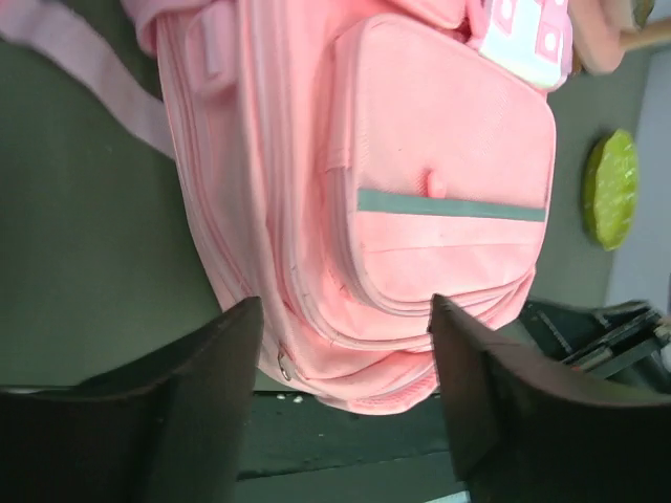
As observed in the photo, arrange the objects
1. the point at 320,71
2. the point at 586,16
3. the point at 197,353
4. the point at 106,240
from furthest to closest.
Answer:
the point at 586,16, the point at 106,240, the point at 320,71, the point at 197,353

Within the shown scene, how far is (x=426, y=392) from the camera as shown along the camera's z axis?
31.9 cm

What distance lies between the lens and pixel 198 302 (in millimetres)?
265

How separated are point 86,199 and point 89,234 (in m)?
0.02

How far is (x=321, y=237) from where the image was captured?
0.652 ft

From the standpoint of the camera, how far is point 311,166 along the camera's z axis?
0.19 m

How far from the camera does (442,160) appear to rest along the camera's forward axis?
0.23 m

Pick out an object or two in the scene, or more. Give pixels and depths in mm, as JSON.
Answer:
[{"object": "bag", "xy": [419, 189], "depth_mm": 221}]

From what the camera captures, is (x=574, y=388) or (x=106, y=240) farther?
(x=106, y=240)

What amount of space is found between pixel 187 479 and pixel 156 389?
2.6cm

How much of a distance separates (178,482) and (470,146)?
0.23 metres

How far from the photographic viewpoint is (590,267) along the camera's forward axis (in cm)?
69.1

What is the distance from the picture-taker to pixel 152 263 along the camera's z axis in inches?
9.62

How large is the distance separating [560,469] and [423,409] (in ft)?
1.28

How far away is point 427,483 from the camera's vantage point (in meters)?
0.43

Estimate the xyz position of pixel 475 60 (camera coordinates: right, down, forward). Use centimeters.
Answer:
(8.1, -11.5, 24.4)

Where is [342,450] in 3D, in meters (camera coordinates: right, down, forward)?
(0.001, 0.172, 0.353)

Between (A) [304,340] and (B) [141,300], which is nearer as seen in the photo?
(A) [304,340]
